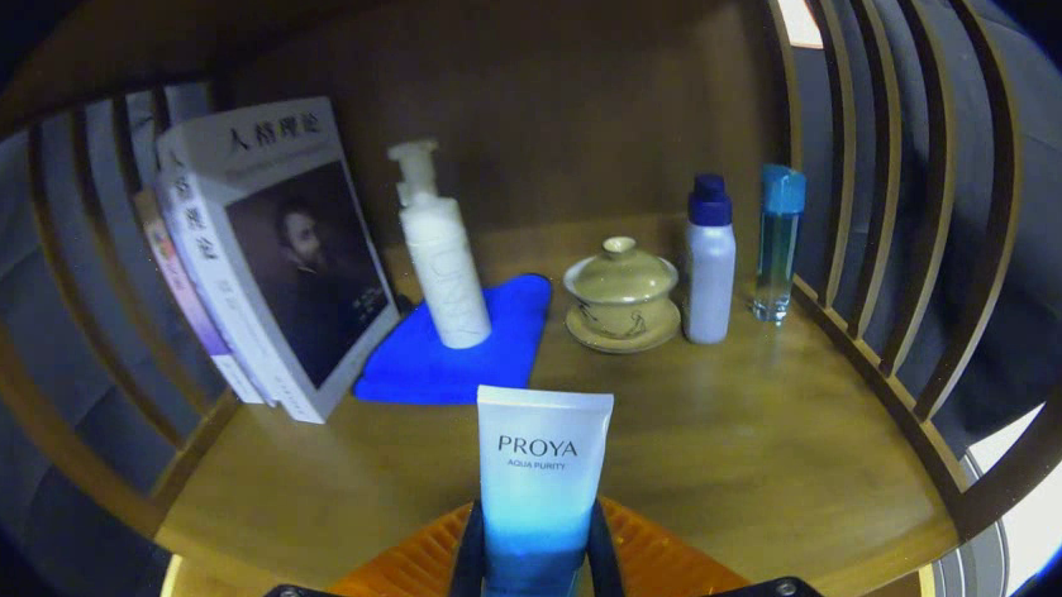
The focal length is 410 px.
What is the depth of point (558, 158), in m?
0.339
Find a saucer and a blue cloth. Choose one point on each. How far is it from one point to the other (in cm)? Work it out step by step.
Saucer: pixel (618, 347), depth ≈ 30.3 cm
Blue cloth: pixel (422, 372), depth ≈ 30.0 cm
Difference across the image ≈ 14.7 cm
Depth difference = 30.3 - 30.0 = 0.3 cm
Distance = sqrt(difference across the image^2 + depth difference^2) = sqrt(14.7^2 + 0.3^2) = 14.7 cm
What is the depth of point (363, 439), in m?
0.274
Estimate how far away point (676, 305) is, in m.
0.326
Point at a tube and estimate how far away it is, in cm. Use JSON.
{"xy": [546, 429], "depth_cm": 10.5}
